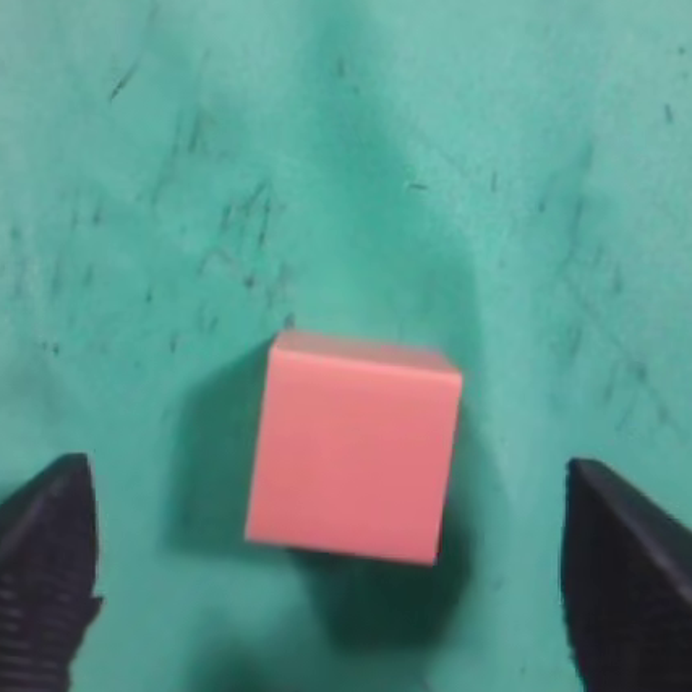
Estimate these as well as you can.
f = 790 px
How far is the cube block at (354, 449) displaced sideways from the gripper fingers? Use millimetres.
right: 5 millimeters
